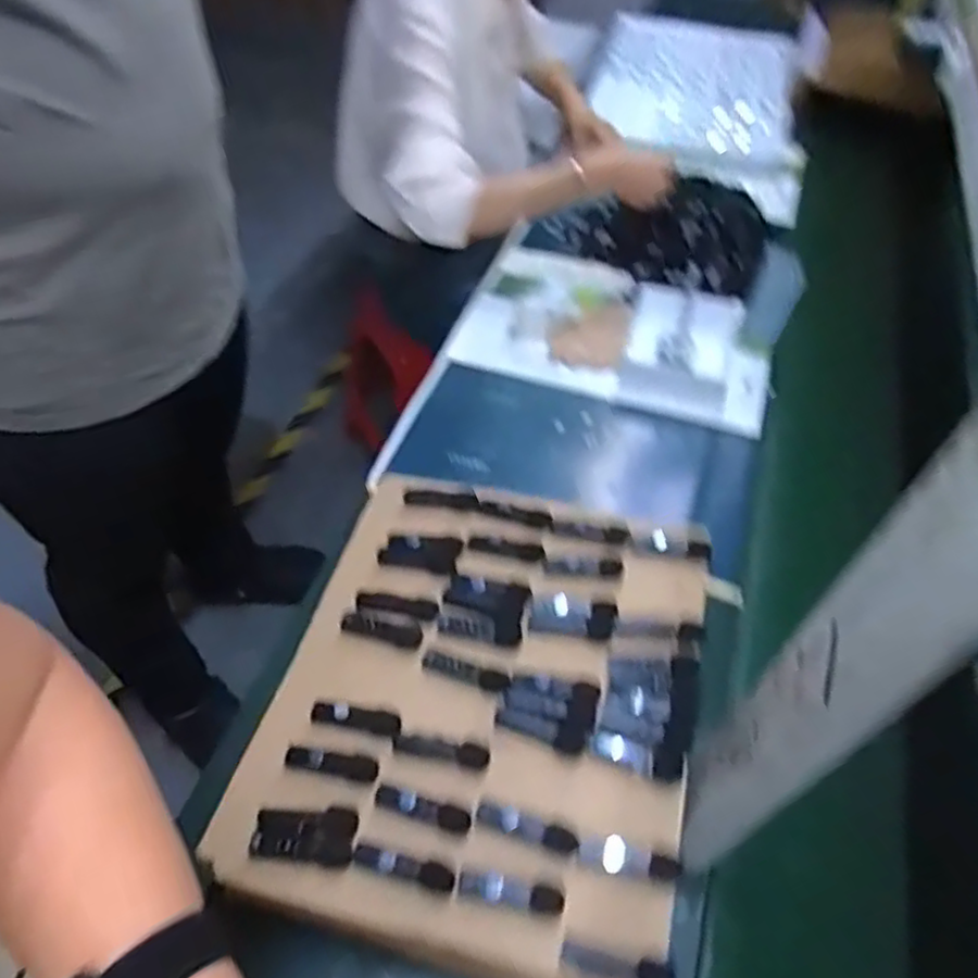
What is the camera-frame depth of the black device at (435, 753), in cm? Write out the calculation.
Edge pixels: (393, 739), (489, 760)
Real span across the line of sight ≈ 6.8 cm
Apparent span = √((489 - 393)² + (760 - 739)²) = 98 px
Focal length ≈ 750 px
Depth = focal length · real span / apparent span = 750 · 6.8 / 98 = 52.0 cm
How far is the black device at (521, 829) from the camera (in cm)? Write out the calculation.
Edge pixels: (477, 810), (579, 846)
Real span across the line of sight ≈ 6.9 cm
Apparent span = √((579 - 477)² + (846 - 810)²) = 108 px
Depth = focal length · real span / apparent span = 750 · 6.9 / 108 = 47.9 cm
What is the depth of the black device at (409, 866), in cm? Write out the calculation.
Edge pixels: (353, 852), (454, 884)
Real span across the line of sight ≈ 6.7 cm
Apparent span = √((454 - 353)² + (884 - 852)²) = 106 px
Depth = focal length · real span / apparent span = 750 · 6.7 / 106 = 47.4 cm
